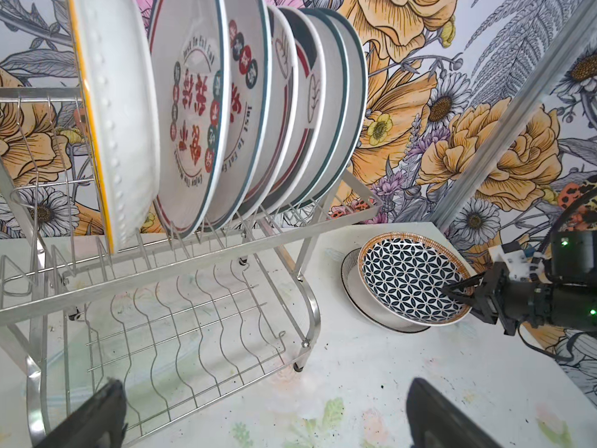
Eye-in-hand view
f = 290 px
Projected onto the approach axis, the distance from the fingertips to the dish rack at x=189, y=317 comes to 13.1 in.
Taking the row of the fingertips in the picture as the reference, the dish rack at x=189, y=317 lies above it.
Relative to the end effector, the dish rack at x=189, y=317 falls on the left.
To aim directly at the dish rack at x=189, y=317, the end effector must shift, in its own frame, down.
